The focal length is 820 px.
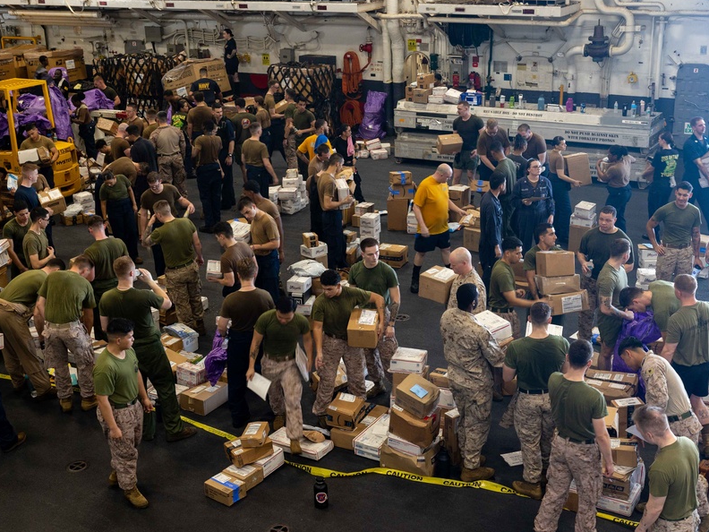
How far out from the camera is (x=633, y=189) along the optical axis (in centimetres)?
1568

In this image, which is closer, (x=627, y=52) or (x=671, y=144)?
(x=671, y=144)

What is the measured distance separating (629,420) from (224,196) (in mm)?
9408

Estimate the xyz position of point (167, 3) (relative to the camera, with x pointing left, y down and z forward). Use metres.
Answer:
(4.64, -6.54, 20.61)

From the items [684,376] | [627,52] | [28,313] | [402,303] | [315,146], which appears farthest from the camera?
[627,52]

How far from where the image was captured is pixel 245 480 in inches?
287

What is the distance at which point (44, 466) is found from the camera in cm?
794

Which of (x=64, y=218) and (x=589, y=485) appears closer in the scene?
(x=589, y=485)

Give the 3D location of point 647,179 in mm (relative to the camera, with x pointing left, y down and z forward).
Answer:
(-4352, -1282, 12195)

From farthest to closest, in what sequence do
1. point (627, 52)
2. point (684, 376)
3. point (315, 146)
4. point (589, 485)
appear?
point (627, 52) → point (315, 146) → point (684, 376) → point (589, 485)

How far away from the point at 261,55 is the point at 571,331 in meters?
14.1

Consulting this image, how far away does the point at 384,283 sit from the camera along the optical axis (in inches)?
327

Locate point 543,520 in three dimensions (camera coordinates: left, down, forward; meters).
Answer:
(-1.47, 1.98, 6.39)

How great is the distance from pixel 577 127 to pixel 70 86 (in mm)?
12982

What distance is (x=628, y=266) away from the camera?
9.44m

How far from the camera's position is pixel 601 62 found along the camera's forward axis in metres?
16.7

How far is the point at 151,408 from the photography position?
24.8ft

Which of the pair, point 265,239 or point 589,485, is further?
point 265,239

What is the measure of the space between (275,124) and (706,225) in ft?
27.9

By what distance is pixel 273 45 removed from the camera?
2140cm

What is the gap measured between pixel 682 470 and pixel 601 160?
8784 mm

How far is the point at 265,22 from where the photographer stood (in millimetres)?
21173

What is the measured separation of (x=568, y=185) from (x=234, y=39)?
12473mm
